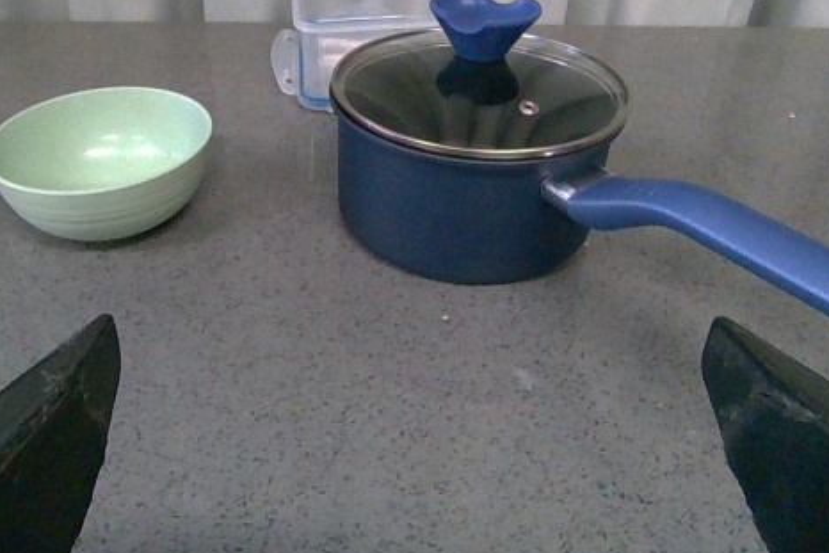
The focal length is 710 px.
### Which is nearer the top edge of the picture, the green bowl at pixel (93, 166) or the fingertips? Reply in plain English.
The green bowl at pixel (93, 166) is closer to the top edge than the fingertips.

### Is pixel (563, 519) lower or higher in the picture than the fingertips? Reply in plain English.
Pixel (563, 519) is lower in the picture.

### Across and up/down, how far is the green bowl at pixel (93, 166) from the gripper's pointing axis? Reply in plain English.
It's 0.179 m left and 0.168 m down in the gripper's frame.

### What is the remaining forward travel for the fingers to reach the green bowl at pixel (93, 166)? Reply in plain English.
0.347 m forward.

